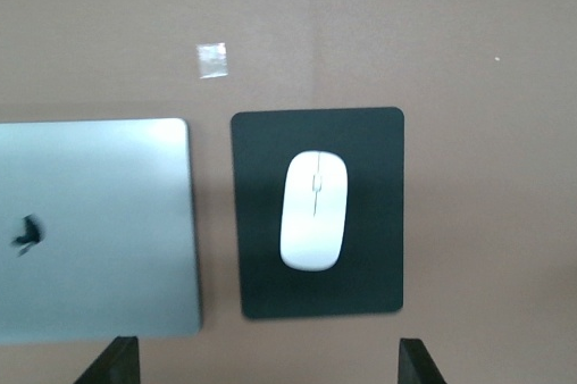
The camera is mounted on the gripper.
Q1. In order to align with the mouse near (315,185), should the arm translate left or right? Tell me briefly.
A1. Right.

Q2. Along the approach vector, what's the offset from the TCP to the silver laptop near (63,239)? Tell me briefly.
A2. 246 mm or so.

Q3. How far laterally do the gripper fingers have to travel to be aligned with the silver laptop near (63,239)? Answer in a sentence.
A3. It's 211 mm left.

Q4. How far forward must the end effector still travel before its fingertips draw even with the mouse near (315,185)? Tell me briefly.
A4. 264 mm more.

